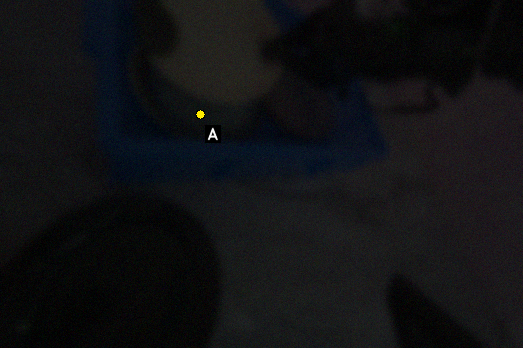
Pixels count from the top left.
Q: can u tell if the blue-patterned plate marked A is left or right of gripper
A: To center on the blue-patterned plate marked A, the arm must translate left.
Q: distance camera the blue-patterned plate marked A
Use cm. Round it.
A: Seen from the camera, the blue-patterned plate marked A lies at a depth of 28 cm.
